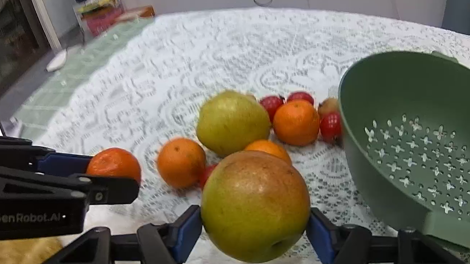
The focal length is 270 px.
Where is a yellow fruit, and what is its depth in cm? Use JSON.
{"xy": [255, 205], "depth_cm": 11.2}
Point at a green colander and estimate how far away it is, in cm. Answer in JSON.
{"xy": [444, 160], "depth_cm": 23.6}
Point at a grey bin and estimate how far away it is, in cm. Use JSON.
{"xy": [456, 14], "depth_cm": 108.3}
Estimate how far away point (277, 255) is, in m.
0.12
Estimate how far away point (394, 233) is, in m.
0.19
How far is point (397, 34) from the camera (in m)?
0.44
